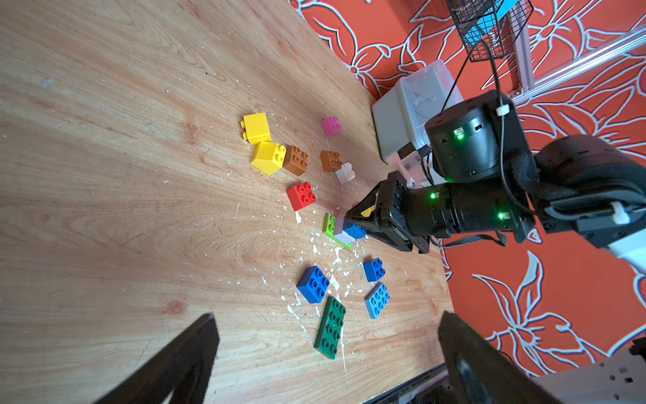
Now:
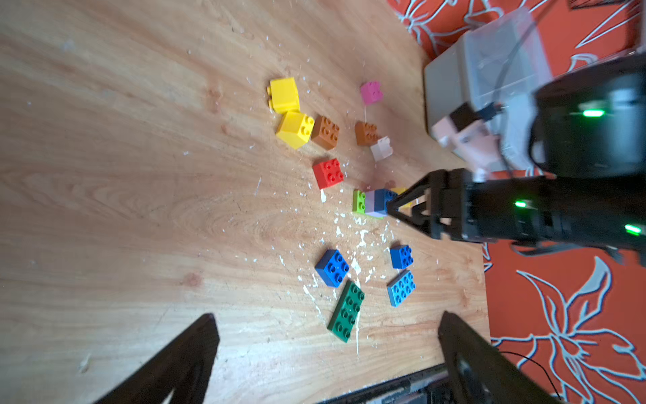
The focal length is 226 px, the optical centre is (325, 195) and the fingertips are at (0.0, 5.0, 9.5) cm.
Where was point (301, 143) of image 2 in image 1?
[275, 170]
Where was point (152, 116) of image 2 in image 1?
[132, 148]
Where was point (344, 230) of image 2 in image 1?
[320, 248]
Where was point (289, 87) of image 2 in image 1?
[261, 120]
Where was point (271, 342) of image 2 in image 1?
[260, 368]
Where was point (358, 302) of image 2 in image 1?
[341, 317]
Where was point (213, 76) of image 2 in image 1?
[190, 112]
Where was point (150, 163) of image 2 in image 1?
[130, 191]
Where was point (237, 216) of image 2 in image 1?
[218, 240]
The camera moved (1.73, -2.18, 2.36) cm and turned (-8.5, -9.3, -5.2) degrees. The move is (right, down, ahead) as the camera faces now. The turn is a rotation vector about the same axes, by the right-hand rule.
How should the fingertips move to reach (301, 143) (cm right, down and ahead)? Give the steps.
In image 1: (275, 170)
Lens distortion: small
Corrected for the turn = (275, 170) rotated by (8.5, 9.3, 5.2) degrees = (316, 133)
Disparity in x = 316 − 301 = 15 px
Pixels from centre = 316 − 325 = -9 px
Depth = (focal length × move right − pixels from centre × move ahead) / disparity = (226 × 1.73 − (-9) × 2.36) / 15 = (390.98 − (-21.24)) / 15 = 412.22 / 15 = 27.5 cm
Right of the camera ≈ -3.0 cm
Down from the camera ≈ -5.9 cm
Offset = (right, down, depth) − fingertips = (-3.0, -5.9, 27.5) − (0.0, 5.0, 9.5) = (-3.0, -10.9, 18.0) cm
Between the fingers? no
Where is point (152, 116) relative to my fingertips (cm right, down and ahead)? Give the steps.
In image 1: (132, 148)
Lens distortion: small
Corrected for the turn = (132, 148) rotated by (8.5, 9.3, 5.2) degrees = (187, 104)
Disparity in x = 187 − 152 = 35 px
Pixels from centre = 187 − 325 = -138 px
Depth = (focal length × move right − pixels from centre × move ahead) / disparity = (226 × 1.73 − (-138) × 2.36) / 35 = (390.98 − (-325.68)) / 35 = 716.66 / 35 = 20.5 cm
Right of the camera ≈ -15.8 cm
Down from the camera ≈ -6.7 cm
Offset = (right, down, depth) − fingertips = (-15.8, -6.7, 20.5) − (0.0, 5.0, 9.5) = (-15.8, -11.7, 11.0) cm
Between the fingers? no
